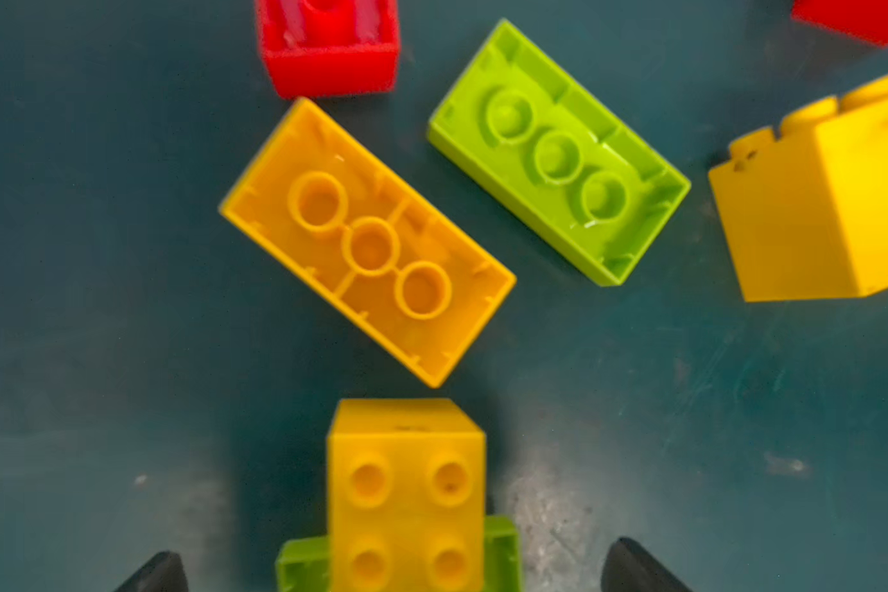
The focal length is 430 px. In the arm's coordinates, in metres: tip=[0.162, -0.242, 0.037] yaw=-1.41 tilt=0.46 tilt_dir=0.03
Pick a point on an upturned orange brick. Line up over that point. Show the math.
Upturned orange brick: at (370, 244)
Going straight down, the gripper lands at: (380, 569)
Gap right in the image ~ -0.001 m
Gap up in the image ~ 0.067 m
Image right, in the arm's axes = (cos(yaw), sin(yaw)) = (cos(-1.41), sin(-1.41)) = (0.160, -0.987)
Image up, in the arm's axes = (-sin(yaw), cos(yaw)) = (0.987, 0.160)
Move = gap right * image right + gap up * image up = -0.001 * (0.160, -0.987) + 0.067 * (0.987, 0.160) = (0.066, 0.012) m
Goal = tip + move = (0.162, -0.242) + (0.066, 0.012) = (0.228, -0.230) m
Distance to move = sqrt(0.066**2 + 0.012**2) = 0.067 m
Lined up before the move (within 0.02 m)? 0.067 >= 0.02, so no
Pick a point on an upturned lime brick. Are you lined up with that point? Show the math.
Upturned lime brick: at (559, 154)
Going straight down, the gripper lands at: (380, 569)
Gap right in the image ~ 0.048 m
Gap up in the image ~ 0.089 m
Image right, in the arm's axes = (cos(yaw), sin(yaw)) = (cos(-1.41), sin(-1.41)) = (0.160, -0.987)
Image up, in the arm's axes = (-sin(yaw), cos(yaw)) = (0.987, 0.160)
Move = gap right * image right + gap up * image up = 0.048 * (0.160, -0.987) + 0.089 * (0.987, 0.160) = (0.096, -0.033) m
Goal = tip + move = (0.162, -0.242) + (0.096, -0.033) = (0.258, -0.275) m
Distance to move = sqrt(0.096**2 + (-0.033)**2) = 0.102 m
Lined up (within 0.02 m)? 0.102 >= 0.02, so no
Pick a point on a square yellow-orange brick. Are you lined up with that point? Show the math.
Square yellow-orange brick: at (405, 497)
Going straight down, the gripper lands at: (380, 569)
Gap right in the image ~ 0.005 m
Gap up in the image ~ 0.016 m
Image right, in the arm's axes = (cos(yaw), sin(yaw)) = (cos(-1.41), sin(-1.41)) = (0.160, -0.987)
Image up, in the arm's axes = (-sin(yaw), cos(yaw)) = (0.987, 0.160)
Move = gap right * image right + gap up * image up = 0.005 * (0.160, -0.987) + 0.016 * (0.987, 0.160) = (0.017, -0.002) m
Goal = tip + move = (0.162, -0.242) + (0.017, -0.002) = (0.179, -0.244) m
Distance to move = sqrt(0.017**2 + (-0.002)**2) = 0.017 m
Lined up (within 0.02 m)? 0.017 < 0.02, so yes
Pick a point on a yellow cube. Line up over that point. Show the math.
Yellow cube: at (851, 196)
Going straight down, the gripper lands at: (380, 569)
Gap right in the image ~ 0.107 m
Gap up in the image ~ 0.076 m
Image right, in the arm's axes = (cos(yaw), sin(yaw)) = (cos(-1.41), sin(-1.41)) = (0.160, -0.987)
Image up, in the arm's axes = (-sin(yaw), cos(yaw)) = (0.987, 0.160)
Move = gap right * image right + gap up * image up = 0.107 * (0.160, -0.987) + 0.076 * (0.987, 0.160) = (0.092, -0.093) m
Goal = tip + move = (0.162, -0.242) + (0.092, -0.093) = (0.254, -0.335) m
Distance to move = sqrt(0.092**2 + (-0.093)**2) = 0.131 m
Lined up before the move (within 0.02 m)? 0.131 >= 0.02, so no
